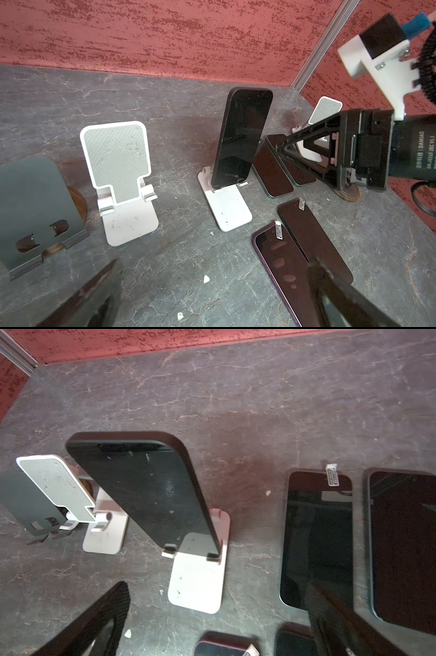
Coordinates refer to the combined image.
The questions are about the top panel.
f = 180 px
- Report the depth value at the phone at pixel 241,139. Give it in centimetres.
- about 26.3 centimetres
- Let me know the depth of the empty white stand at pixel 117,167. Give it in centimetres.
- about 21.7 centimetres
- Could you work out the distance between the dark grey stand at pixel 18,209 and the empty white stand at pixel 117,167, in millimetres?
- about 94 millimetres
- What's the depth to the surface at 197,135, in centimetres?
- about 41.4 centimetres
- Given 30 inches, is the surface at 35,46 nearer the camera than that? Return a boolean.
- true
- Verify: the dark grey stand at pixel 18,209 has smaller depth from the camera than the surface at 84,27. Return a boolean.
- true
